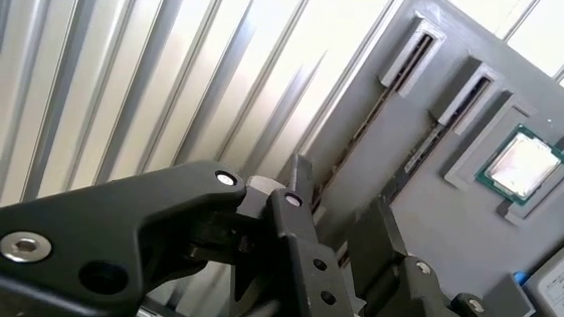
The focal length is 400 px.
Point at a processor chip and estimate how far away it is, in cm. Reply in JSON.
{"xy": [521, 165], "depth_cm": 22.3}
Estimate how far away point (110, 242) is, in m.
0.068
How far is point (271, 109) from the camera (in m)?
0.232
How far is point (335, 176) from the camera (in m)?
0.230
